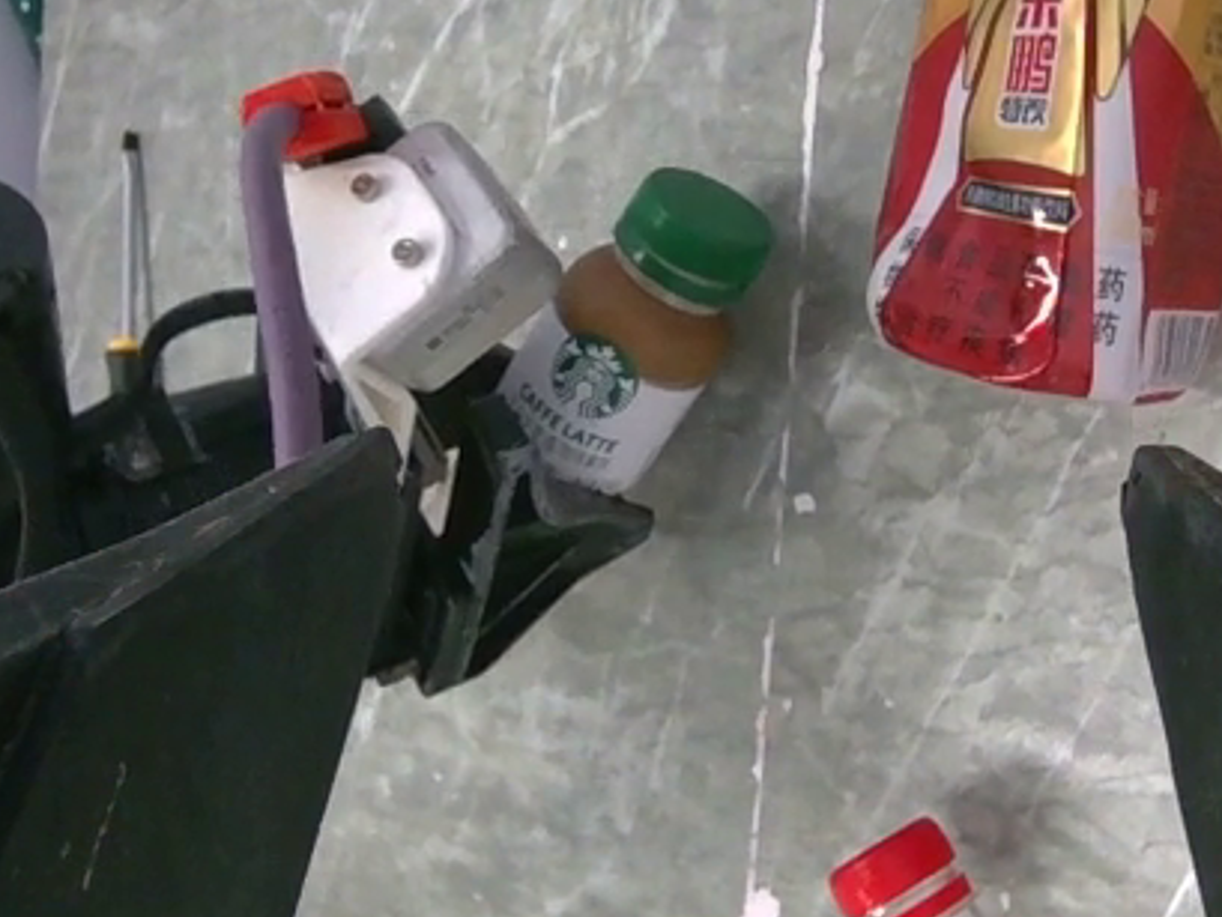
To grab the bottle at <1077, 156> from the side while staying clear of the green cap at <691, 228>, approach from its left or right side, camera's view? Return JSON.
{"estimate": "right"}
Working right-to-left across the frame, which of the green cap at <691, 228> and the bottle at <1077, 156> gets handled last, the bottle at <1077, 156> or the green cap at <691, 228>? Return JSON.
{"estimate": "the green cap"}
